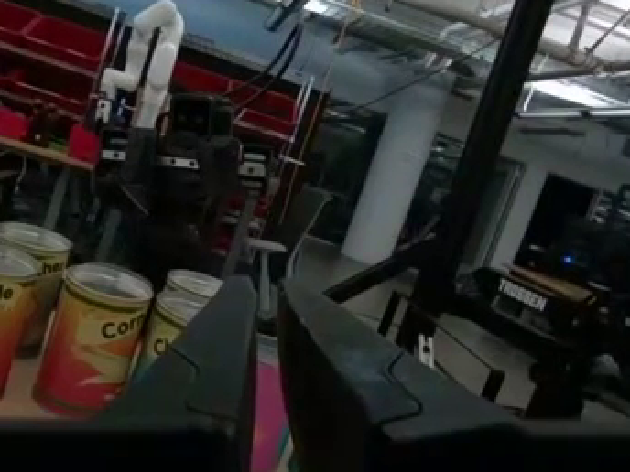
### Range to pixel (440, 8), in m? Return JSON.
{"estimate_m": 3.86}

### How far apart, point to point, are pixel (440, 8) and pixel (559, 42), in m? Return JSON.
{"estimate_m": 0.84}

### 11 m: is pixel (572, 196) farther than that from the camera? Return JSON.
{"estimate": false}

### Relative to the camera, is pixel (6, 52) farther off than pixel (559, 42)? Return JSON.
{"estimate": false}

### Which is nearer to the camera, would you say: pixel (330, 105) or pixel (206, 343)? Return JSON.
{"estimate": "pixel (206, 343)"}

